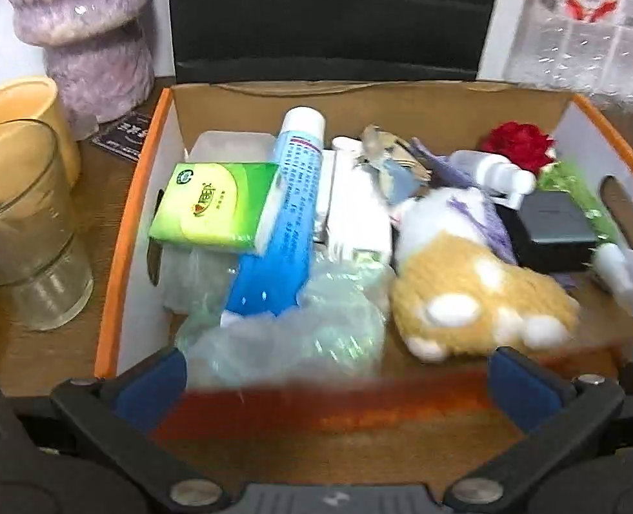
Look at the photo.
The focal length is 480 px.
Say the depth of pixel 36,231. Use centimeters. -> 20.6 centimeters
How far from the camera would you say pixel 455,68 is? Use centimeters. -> 36.0 centimeters
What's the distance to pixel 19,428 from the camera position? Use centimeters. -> 7.0 centimeters
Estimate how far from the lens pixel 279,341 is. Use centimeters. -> 19.2 centimeters
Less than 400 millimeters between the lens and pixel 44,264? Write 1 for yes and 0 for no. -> 1
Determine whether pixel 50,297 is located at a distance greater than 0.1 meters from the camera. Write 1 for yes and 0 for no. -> 1
